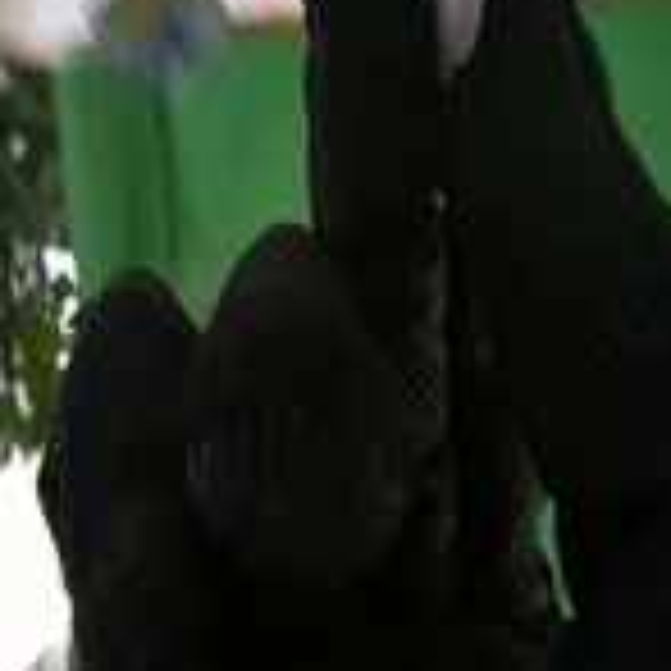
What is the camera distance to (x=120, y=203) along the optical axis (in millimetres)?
1307

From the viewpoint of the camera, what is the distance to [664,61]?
1089 mm

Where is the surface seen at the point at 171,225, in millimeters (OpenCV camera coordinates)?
(-439, -165, 1374)

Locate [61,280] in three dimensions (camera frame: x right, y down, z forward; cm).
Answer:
(-152.3, -17.2, 284.6)

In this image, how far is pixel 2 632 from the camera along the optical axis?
309.5 cm

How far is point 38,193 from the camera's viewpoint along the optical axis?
275.0cm

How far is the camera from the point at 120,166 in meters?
1.30

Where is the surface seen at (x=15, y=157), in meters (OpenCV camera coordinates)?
(-1.694, -0.532, 2.703)

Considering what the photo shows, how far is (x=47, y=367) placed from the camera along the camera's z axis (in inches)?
112.29

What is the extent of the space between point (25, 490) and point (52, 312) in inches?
33.26

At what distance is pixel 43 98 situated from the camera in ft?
8.98

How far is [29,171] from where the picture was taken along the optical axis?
273.2cm

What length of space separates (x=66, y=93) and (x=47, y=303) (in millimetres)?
1882

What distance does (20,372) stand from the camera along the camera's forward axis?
2804 millimetres
